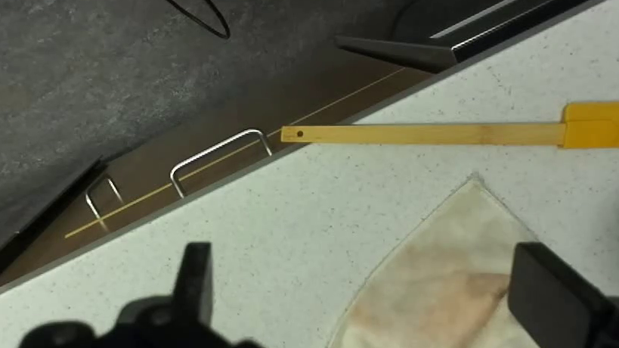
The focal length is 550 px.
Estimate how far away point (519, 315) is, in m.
0.155
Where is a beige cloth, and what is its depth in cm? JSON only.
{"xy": [428, 330], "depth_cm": 49.7}
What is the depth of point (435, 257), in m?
0.466
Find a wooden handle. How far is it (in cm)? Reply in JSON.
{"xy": [391, 134], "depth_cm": 43.9}
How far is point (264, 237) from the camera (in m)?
0.471
